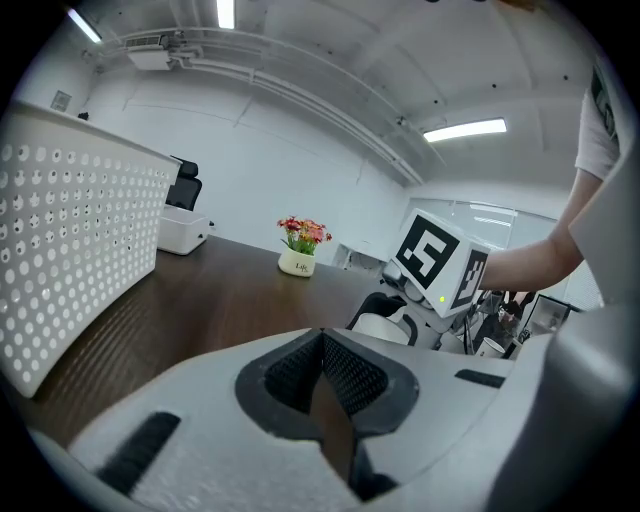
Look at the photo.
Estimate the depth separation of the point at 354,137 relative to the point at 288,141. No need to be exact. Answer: about 0.4 m
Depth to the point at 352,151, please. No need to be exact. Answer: about 2.6 m
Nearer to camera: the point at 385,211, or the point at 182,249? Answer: the point at 182,249
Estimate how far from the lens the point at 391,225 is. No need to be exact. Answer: about 3.4 m
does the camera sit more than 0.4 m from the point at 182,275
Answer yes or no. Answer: no
